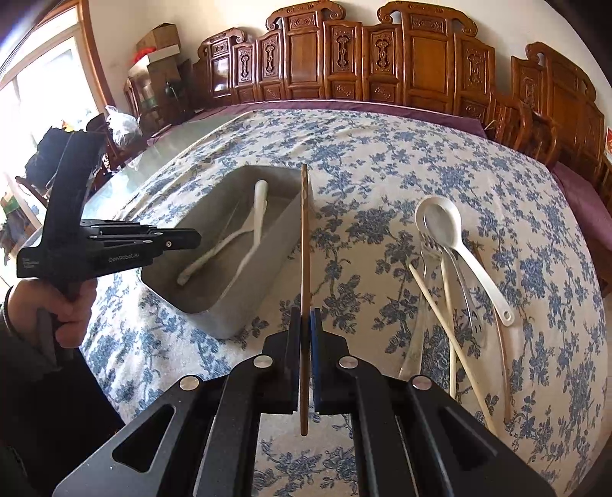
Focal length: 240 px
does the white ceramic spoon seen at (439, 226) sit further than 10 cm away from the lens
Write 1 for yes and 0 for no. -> 1
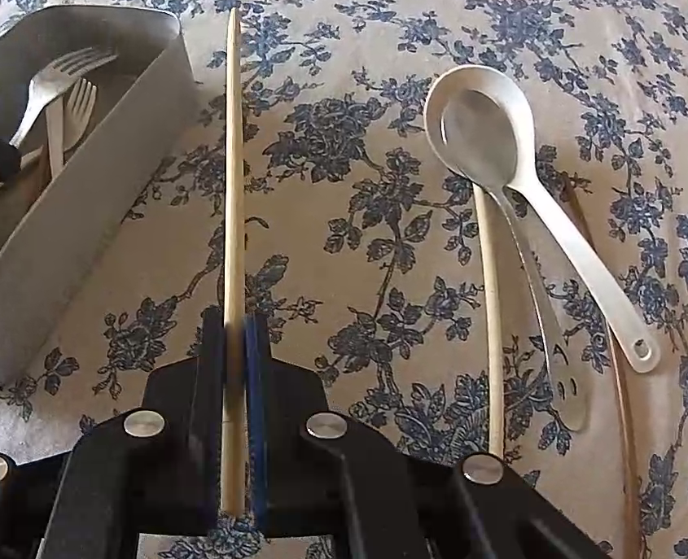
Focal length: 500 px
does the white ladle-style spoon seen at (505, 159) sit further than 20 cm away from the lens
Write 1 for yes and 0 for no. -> 1
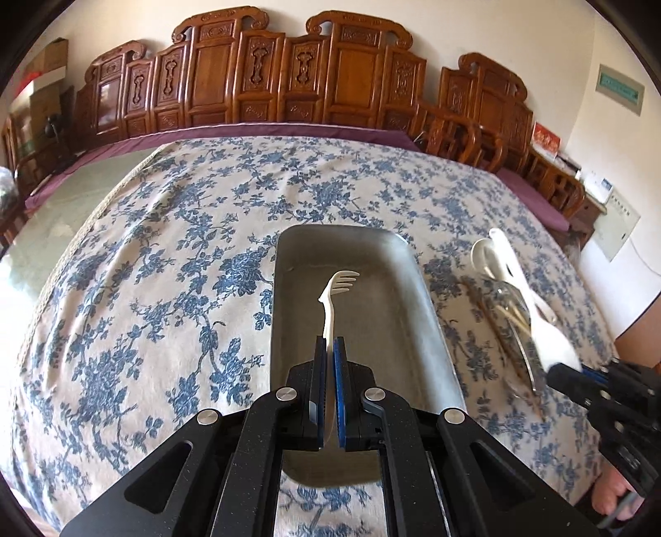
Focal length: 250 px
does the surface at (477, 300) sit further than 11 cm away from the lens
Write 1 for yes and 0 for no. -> 1
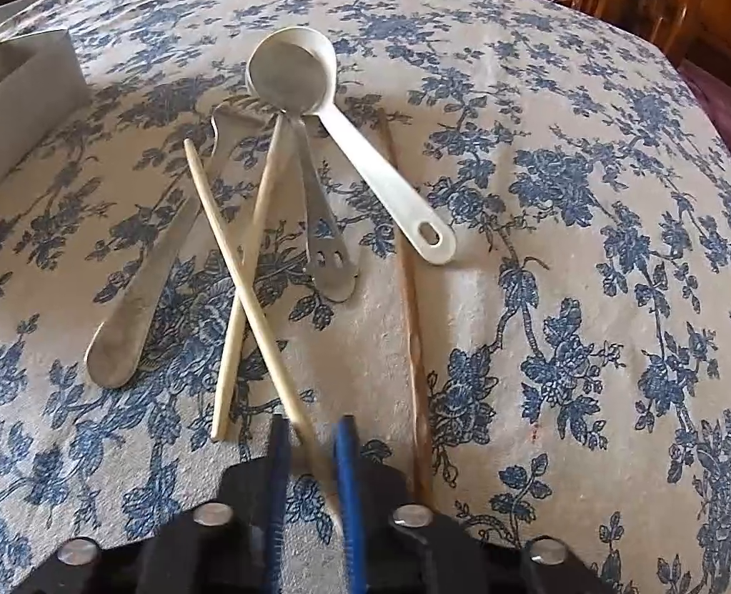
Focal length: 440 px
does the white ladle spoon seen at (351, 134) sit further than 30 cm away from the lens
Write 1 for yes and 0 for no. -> 0
